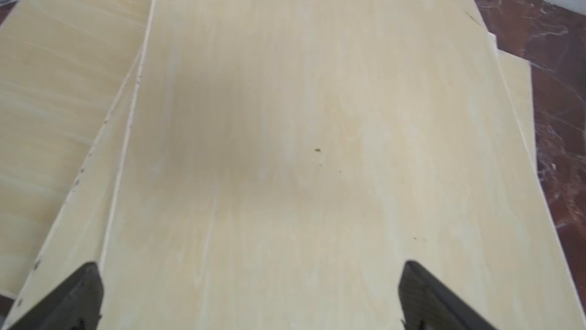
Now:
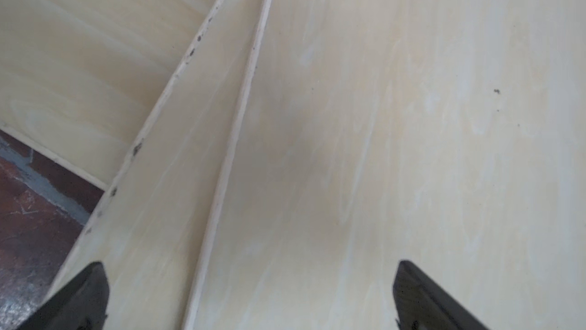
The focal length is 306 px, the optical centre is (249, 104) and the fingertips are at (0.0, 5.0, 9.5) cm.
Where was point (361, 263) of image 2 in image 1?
[215, 315]
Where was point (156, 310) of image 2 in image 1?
out of view
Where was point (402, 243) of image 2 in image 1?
[249, 290]
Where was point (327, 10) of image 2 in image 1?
[173, 127]
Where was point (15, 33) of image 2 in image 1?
out of view
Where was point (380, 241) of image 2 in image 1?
[230, 292]
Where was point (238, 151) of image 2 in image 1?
[109, 248]
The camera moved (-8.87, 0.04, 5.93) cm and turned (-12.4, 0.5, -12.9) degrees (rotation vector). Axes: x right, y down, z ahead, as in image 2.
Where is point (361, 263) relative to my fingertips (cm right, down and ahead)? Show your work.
Same point in image 1: (215, 315)
Lens distortion: small
Without the rotation = (215, 315) rotated by (12.4, -0.5, 12.9) degrees = (182, 218)
Shift in x = 182 - 361 = -179 px
Pixels from centre = 182 - 249 = -67 px
Depth = (focal length × move right - pixels from centre × move ahead) / shift = (306 × (-8.87) - (-67) × 5.93) / (-179) = (-2714.22 - (-397.31)) / (-179) = -2316.91 / (-179) = 12.9 cm
Right of the camera ≈ 4.7 cm
Down from the camera ≈ 6.3 cm
From the fingertips = (right, down, depth) - fingertips = (4.7, 6.3, 12.9) - (0.0, 5.0, 9.5) = (4.7, 1.3, 3.4) cm
Would the fingertips close on that exact spot? no
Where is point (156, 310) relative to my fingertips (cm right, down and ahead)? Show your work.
Same point in image 1: out of view, so can't triangulate
Estimated depth ≈ 12.0 cm
Right of the camera ≈ -3.6 cm
Down from the camera ≈ 7.6 cm
From the fingertips = (right, down, depth) - fingertips = (-3.6, 7.6, 12.0) - (0.0, 5.0, 9.5) = (-3.6, 2.6, 2.5) cm
Would the fingertips close on that exact spot? no
